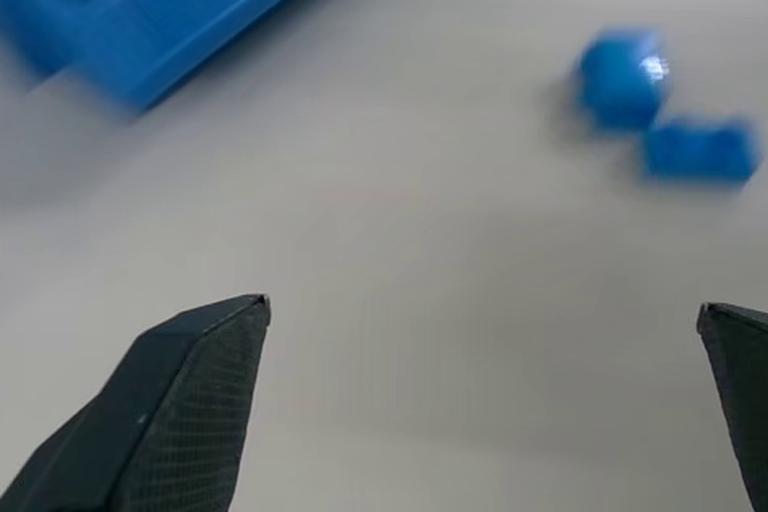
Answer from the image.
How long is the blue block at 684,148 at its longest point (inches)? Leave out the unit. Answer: 1.2
